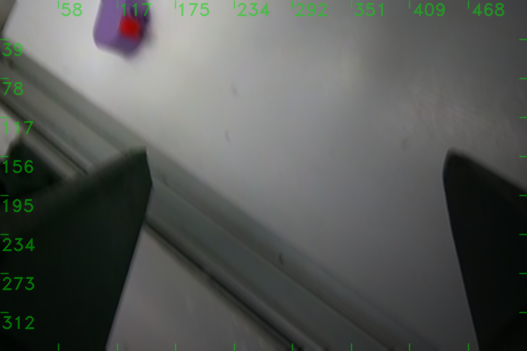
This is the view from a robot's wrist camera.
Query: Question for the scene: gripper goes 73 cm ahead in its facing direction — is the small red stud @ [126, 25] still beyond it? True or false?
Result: False.
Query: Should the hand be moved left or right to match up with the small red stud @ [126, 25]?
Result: Left.
